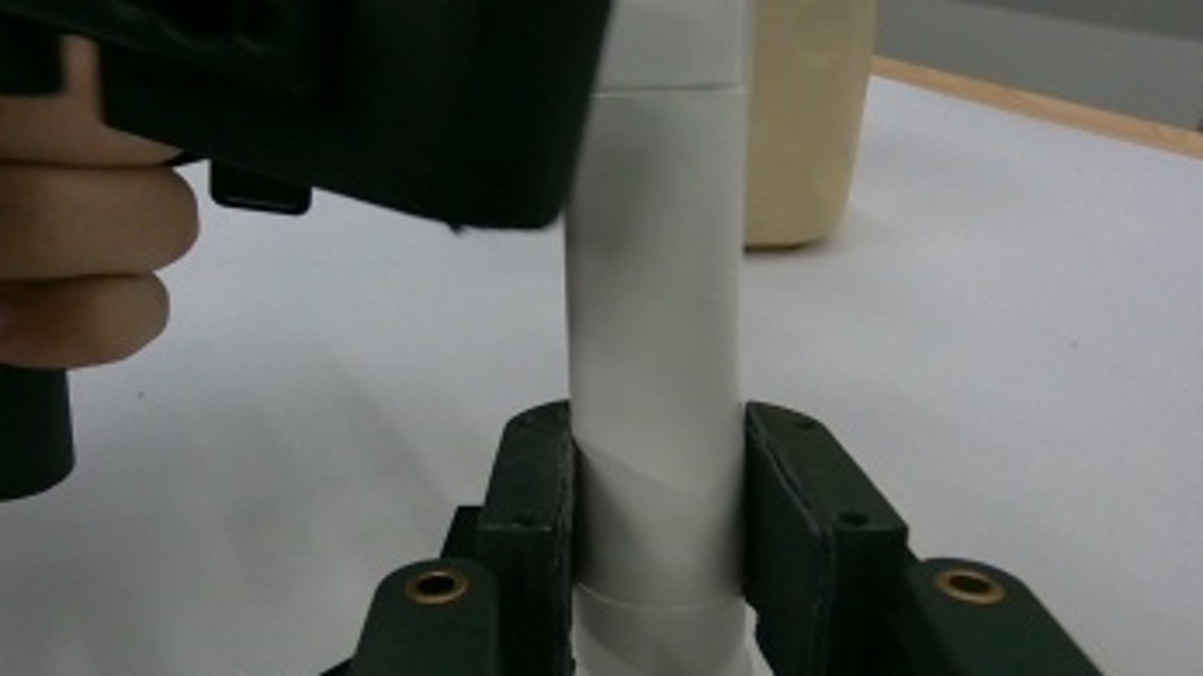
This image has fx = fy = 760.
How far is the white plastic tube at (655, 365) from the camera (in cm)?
7.9
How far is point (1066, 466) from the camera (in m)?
0.20
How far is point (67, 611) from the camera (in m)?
0.18
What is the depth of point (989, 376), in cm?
23.2
